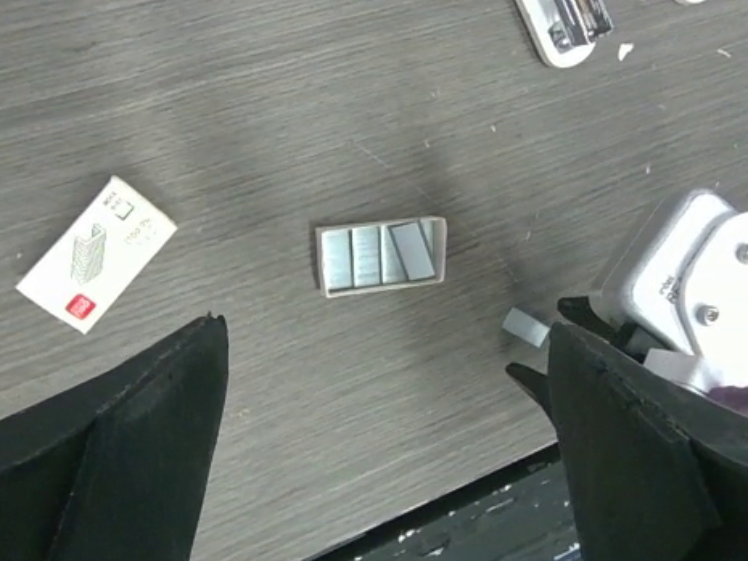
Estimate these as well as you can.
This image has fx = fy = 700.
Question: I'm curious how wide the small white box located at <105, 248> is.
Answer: It measures about 3.0 centimetres.

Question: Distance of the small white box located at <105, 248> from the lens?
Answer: 26.1 centimetres or so.

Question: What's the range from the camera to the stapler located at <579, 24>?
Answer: I'd estimate 32.2 centimetres.

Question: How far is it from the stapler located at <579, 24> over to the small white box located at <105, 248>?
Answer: Roughly 22.9 centimetres in a straight line.

